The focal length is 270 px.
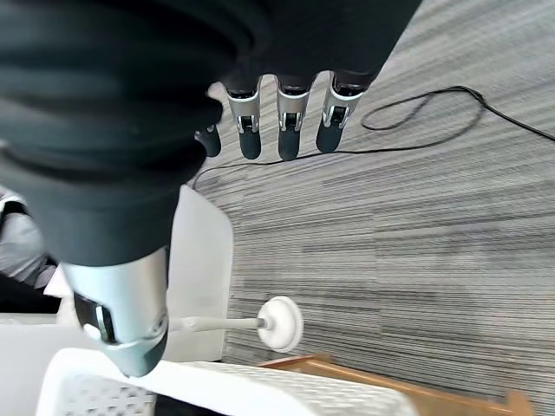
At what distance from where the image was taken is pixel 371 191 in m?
0.685

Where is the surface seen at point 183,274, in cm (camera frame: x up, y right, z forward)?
(-14.2, -21.5, 73.0)

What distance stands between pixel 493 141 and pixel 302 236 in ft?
1.535

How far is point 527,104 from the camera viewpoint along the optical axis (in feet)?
1.738

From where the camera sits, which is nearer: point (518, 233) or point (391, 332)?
point (518, 233)

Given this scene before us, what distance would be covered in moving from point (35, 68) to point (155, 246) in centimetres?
3.8

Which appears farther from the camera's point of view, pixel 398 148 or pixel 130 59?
pixel 398 148

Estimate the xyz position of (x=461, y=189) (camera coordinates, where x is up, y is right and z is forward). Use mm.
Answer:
(66, 406, 565)

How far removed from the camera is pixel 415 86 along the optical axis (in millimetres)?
688

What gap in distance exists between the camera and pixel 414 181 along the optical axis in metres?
0.626

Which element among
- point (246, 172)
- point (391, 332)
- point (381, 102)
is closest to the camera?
point (391, 332)

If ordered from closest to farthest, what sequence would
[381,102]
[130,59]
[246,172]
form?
[130,59], [381,102], [246,172]

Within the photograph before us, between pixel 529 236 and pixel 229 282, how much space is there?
2.366 feet

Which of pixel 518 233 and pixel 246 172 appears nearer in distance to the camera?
pixel 518 233

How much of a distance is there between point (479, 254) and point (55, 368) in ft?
2.122

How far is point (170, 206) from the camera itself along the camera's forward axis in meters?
0.063

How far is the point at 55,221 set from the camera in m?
0.050

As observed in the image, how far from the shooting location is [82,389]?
21.7cm

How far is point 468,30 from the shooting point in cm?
64.2

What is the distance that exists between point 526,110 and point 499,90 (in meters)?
0.072

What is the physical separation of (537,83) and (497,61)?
3.88 inches

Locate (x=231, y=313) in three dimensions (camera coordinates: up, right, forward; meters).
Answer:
(-0.293, -0.103, 0.871)

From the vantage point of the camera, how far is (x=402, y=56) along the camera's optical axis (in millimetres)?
733
